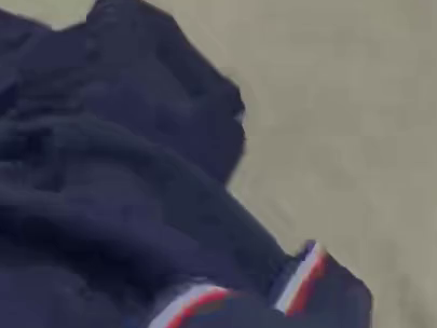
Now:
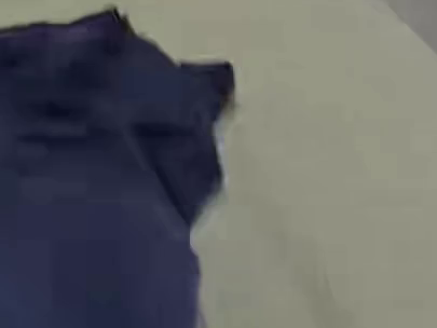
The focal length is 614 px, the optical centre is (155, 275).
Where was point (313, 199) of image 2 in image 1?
[324, 88]
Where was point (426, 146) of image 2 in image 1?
[432, 49]
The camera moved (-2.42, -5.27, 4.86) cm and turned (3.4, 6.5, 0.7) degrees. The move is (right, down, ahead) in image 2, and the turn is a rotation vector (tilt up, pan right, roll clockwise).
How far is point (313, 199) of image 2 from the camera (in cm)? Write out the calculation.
In image 1: (324, 88)
Lens distortion: too large to triangulate
Depth ≈ 32.3 cm
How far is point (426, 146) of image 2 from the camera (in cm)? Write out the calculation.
In image 1: (432, 49)
Lens distortion: too large to triangulate
Depth ≈ 34.8 cm
